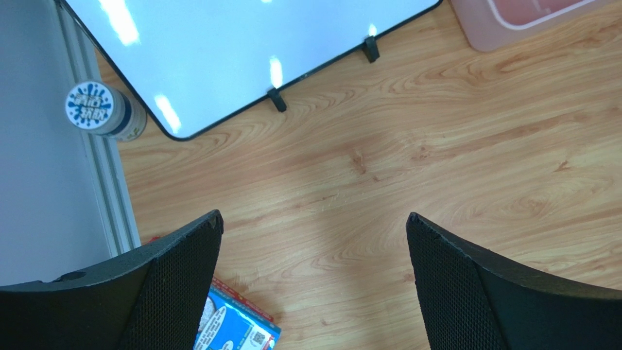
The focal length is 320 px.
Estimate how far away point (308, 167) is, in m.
0.44
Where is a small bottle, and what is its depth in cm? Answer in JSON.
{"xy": [107, 113], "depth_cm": 37.8}
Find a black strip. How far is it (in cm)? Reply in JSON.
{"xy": [320, 67], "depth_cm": 41.9}
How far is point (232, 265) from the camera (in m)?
0.43
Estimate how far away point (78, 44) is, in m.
0.49
